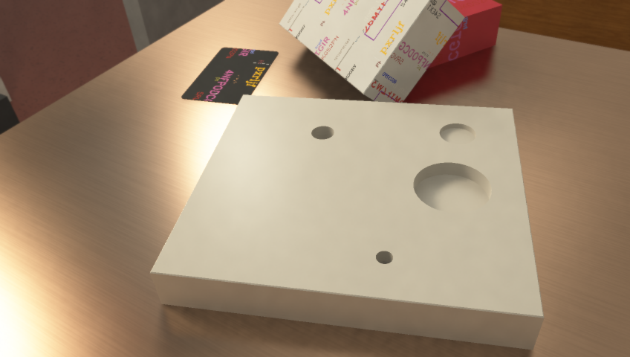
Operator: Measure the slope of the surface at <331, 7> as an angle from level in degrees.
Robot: 46°.
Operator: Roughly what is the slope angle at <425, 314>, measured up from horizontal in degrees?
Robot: 90°.
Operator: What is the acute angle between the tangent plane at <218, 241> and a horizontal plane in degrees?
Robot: 0°.
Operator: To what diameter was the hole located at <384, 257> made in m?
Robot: 0.008 m.
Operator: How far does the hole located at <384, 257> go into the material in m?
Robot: 0.008 m.
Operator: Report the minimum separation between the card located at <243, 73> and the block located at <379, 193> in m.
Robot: 0.026 m.
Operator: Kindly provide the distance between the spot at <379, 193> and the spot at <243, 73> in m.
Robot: 0.206 m.
